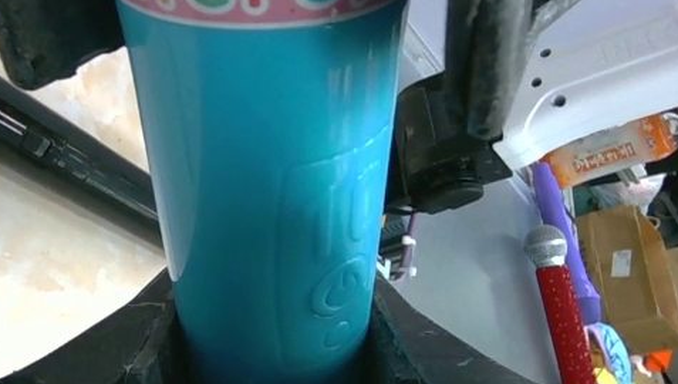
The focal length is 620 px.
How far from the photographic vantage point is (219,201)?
0.248ft

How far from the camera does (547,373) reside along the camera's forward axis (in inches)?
30.43

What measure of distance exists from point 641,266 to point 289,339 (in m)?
2.989

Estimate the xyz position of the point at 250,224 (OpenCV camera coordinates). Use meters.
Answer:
(-0.011, 0.004, 0.077)

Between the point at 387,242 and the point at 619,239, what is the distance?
260.0 centimetres

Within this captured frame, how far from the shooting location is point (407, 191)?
0.461 m

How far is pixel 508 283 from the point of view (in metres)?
0.755

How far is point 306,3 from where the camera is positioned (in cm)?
6.1

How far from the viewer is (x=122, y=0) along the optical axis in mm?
66

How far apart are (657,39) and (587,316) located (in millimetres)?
504

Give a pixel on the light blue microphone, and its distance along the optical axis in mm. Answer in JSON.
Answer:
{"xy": [272, 165], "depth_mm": 72}

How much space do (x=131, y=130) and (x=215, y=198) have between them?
319 mm

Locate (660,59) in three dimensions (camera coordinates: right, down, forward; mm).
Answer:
(191, -80, 388)

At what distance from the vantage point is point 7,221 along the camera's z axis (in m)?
0.289

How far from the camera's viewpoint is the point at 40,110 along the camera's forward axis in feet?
0.925

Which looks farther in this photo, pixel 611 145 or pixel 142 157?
pixel 611 145

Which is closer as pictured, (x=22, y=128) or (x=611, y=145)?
(x=22, y=128)

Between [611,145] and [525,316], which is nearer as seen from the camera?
[525,316]
